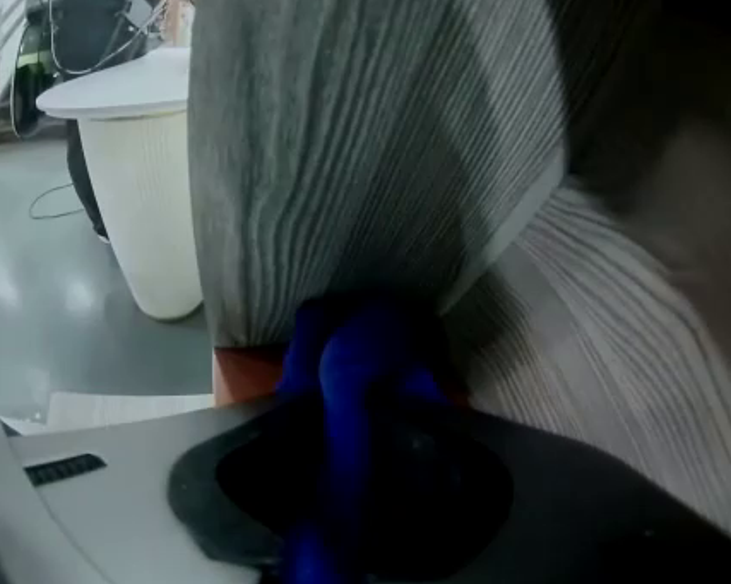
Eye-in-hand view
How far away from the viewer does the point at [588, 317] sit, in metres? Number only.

0.086

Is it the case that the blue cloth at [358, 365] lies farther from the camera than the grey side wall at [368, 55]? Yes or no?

Yes

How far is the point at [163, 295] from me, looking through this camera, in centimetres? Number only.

69.3

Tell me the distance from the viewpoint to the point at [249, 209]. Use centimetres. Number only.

6.4

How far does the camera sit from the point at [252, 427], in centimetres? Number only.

6.9

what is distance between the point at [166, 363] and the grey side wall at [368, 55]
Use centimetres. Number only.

99.4

